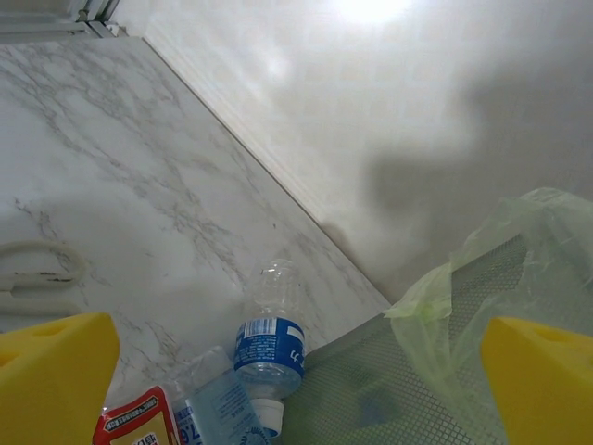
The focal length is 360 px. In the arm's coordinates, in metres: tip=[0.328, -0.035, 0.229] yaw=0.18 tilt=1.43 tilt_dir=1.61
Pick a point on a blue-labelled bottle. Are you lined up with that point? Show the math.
Blue-labelled bottle: pixel (271, 338)
Where the gripper would land, going straight down: below the picture
Offset right in the picture ≈ 0.122 m
Offset up in the picture ≈ 0.116 m
Picture right, in the arm's axes = (cos(yaw), sin(yaw)) = (cos(0.18), sin(0.18)) = (0.984, 0.179)
Picture up, in the arm's axes = (-sin(yaw), cos(yaw)) = (-0.179, 0.984)
Move = offset right × picture right + offset up × picture up = 0.122 × (0.984, 0.179) + 0.116 × (-0.179, 0.984) = (0.099, 0.136) m
Target = tip + move = (0.328, -0.035) + (0.099, 0.136) = (0.427, 0.101) m
Distance to move = √(0.099² + 0.136²) = 0.168 m
Lined up (within 0.02 m)? 0.168 ≥ 0.02, so no
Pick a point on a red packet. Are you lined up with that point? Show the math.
Red packet: pixel (143, 422)
Where the gripper would land, going straight down: below the picture
Offset right in the picture ≈ 0.034 m
Offset up in the picture ≈ 0.025 m
Picture right, in the arm's axes = (cos(yaw), sin(yaw)) = (cos(0.18), sin(0.18)) = (0.984, 0.179)
Picture up, in the arm's axes = (-sin(yaw), cos(yaw)) = (-0.179, 0.984)
Move = offset right × picture right + offset up × picture up = 0.034 × (0.984, 0.179) + 0.025 × (-0.179, 0.984) = (0.029, 0.031) m
Target = tip + move = (0.328, -0.035) + (0.029, 0.031) = (0.357, -0.004) m
Distance to move = √(0.029² + 0.031²) = 0.042 m
Lined up (within 0.02 m)? 0.042 ≥ 0.02, so no
